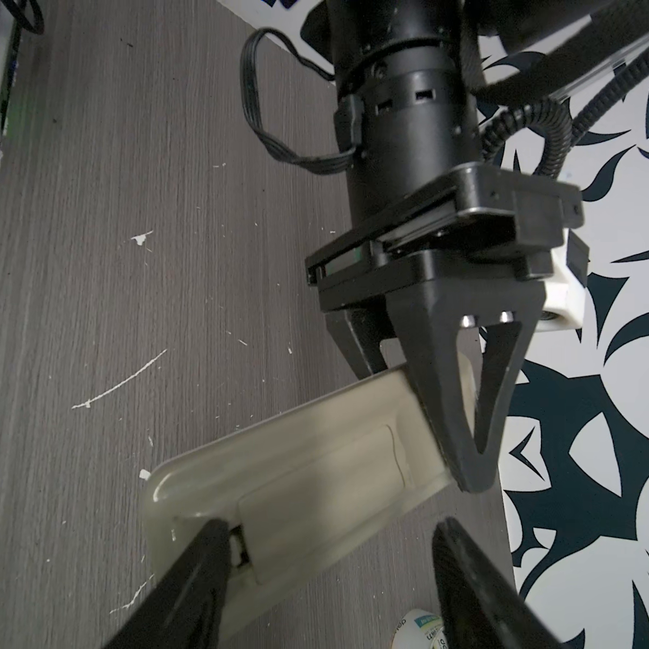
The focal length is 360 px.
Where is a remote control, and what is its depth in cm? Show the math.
Position in the image: (305, 477)
Edges: (256, 424), (324, 570)
Apparent size = sqrt((324 - 256)^2 + (570 - 424)^2) = 161 px
Physical size: about 4.6 cm
Depth = focal length * physical size / apparent size = 360 * 4.6 / 161 = 10.3 cm
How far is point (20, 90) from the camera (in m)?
0.293
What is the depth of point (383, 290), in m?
0.127
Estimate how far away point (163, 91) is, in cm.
37.5
